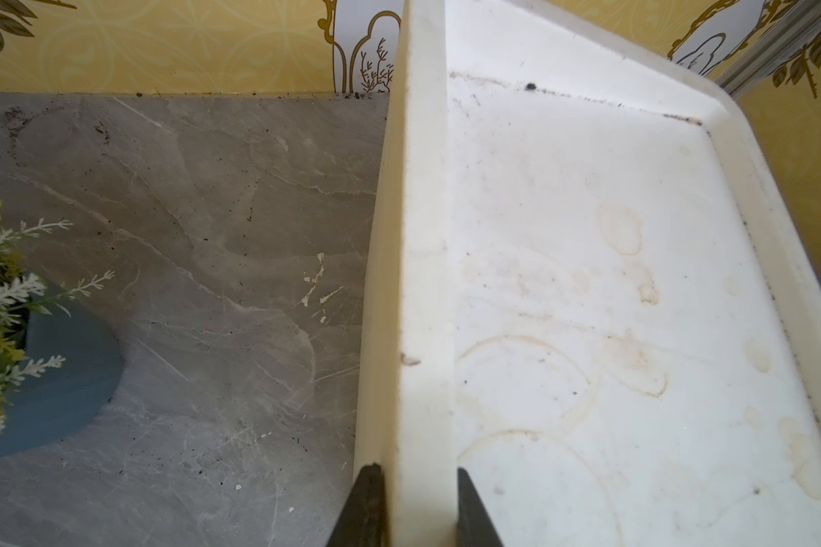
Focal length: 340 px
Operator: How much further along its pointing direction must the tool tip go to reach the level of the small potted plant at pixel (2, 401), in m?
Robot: 0.072
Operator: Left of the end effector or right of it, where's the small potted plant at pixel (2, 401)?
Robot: left
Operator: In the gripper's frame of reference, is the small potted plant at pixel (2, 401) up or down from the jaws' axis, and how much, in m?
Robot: down 0.038
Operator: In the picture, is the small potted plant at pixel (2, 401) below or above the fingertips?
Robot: above
